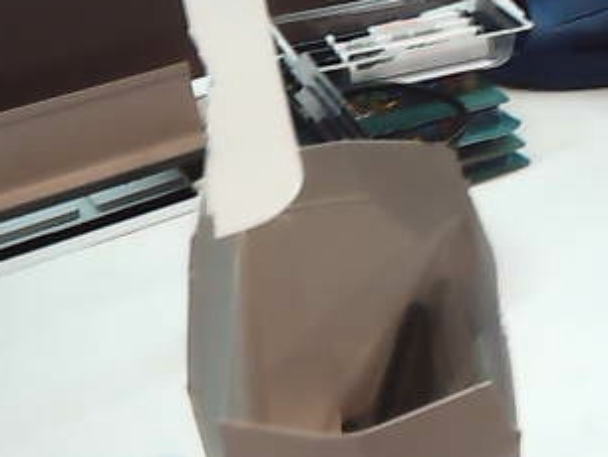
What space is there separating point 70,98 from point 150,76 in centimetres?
6.2

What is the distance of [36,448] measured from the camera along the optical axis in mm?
458

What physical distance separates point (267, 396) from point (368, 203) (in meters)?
0.093

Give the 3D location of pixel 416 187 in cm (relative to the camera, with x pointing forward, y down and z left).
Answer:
(31.5, -1.4, -3.9)

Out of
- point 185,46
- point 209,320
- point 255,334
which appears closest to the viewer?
point 209,320

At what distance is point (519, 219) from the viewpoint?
595 mm

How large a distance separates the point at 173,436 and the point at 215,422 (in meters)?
0.263

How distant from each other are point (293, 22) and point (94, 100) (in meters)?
0.158

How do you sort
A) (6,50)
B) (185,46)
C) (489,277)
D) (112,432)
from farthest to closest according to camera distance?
(185,46), (6,50), (112,432), (489,277)

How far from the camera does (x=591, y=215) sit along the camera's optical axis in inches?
23.27

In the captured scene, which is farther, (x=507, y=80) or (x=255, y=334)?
(x=507, y=80)

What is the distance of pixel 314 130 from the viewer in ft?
1.711

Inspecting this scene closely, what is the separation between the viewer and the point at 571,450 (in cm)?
43.0

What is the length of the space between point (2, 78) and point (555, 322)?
0.431m

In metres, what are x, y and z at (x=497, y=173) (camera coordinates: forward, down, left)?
(0.642, -0.039, -0.138)

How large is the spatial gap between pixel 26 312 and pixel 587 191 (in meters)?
0.376

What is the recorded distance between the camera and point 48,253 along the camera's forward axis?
60.2 cm

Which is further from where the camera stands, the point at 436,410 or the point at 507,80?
the point at 507,80

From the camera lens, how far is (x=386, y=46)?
2.166 feet

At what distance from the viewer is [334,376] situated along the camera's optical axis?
36.1cm

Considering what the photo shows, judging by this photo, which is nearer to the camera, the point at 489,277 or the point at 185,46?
the point at 489,277

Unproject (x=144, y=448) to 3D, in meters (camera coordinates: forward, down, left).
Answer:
(0.453, 0.111, 0.081)

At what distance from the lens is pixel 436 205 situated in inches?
12.55
